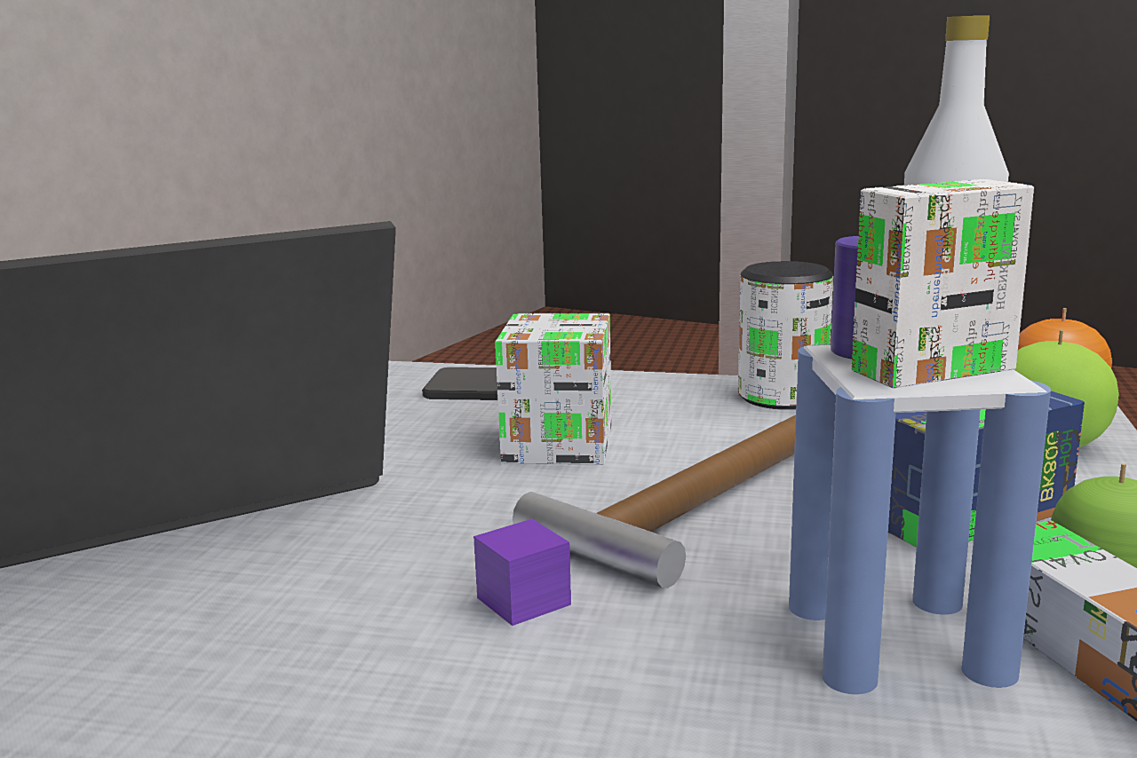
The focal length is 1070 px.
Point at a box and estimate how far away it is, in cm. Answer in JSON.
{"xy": [554, 389], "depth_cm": 75.3}
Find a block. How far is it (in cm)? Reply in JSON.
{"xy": [522, 571], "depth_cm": 55.0}
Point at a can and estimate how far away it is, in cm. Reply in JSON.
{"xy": [780, 327], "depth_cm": 84.9}
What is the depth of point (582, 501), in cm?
70.6
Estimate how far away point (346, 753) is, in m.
0.46
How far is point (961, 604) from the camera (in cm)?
55.7
